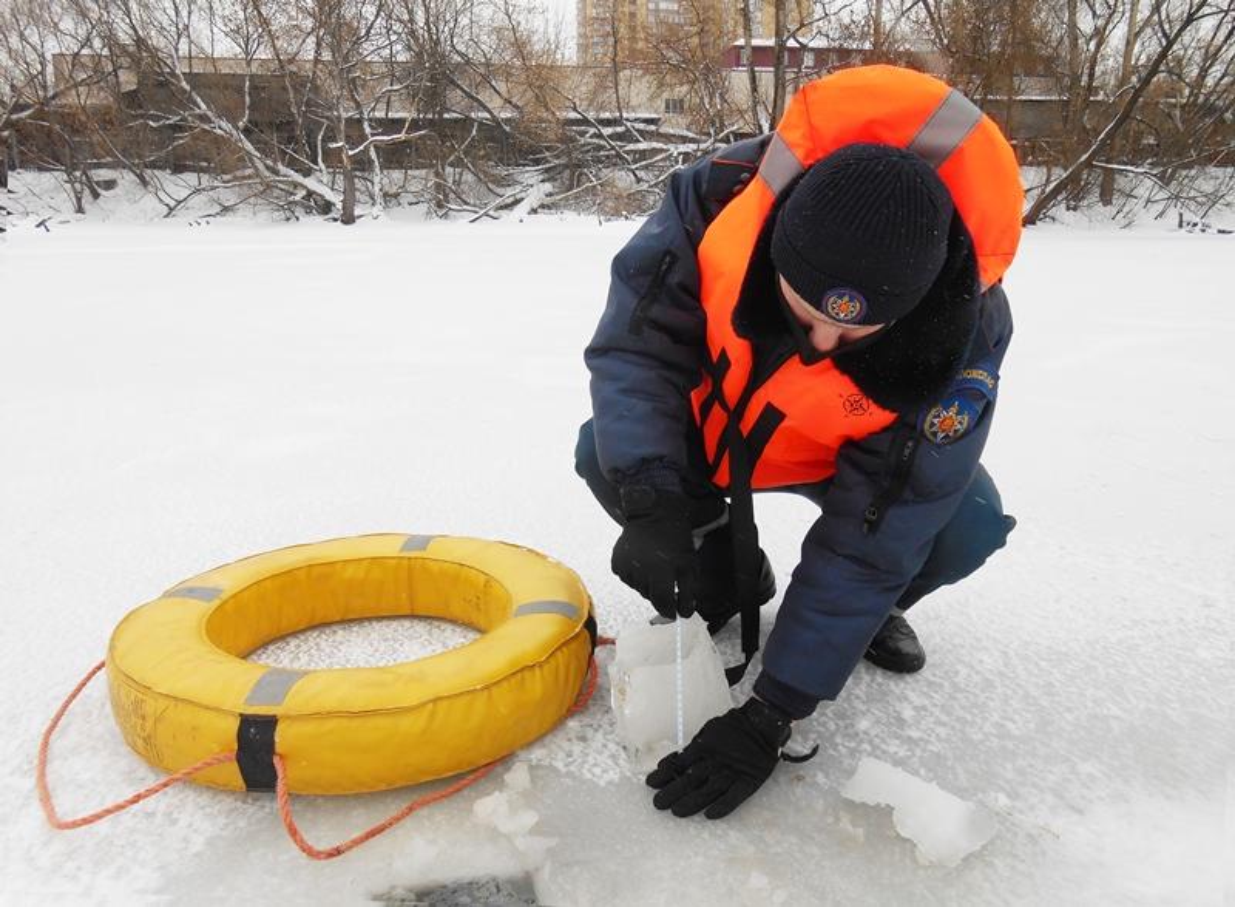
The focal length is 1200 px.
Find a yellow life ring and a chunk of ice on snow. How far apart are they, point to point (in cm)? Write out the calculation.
Yellow life ring: at (352, 706), depth ≈ 170.2 cm
Chunk of ice on snow: at (922, 811), depth ≈ 168.7 cm
Difference across the image ≈ 81.5 cm
Depth difference = 170.2 - 168.7 = 1.5 cm
Distance = sqrt(difference across the image^2 + depth difference^2) = sqrt(81.5^2 + 1.5^2) = 81.5 cm
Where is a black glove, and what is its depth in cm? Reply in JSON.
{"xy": [721, 762], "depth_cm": 175.9}
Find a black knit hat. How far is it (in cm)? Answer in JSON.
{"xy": [863, 234], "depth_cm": 151.3}
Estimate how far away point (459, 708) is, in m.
1.74
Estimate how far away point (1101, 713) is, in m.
2.00
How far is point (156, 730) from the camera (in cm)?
174.7
